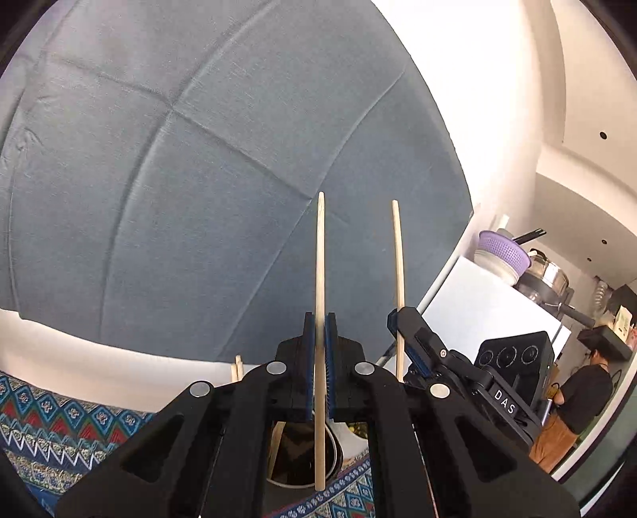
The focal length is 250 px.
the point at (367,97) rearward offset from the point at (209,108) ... 0.092 m.
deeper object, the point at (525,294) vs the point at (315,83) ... The point at (525,294).
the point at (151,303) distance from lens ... 0.253 m.
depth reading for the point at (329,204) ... 0.340 m.
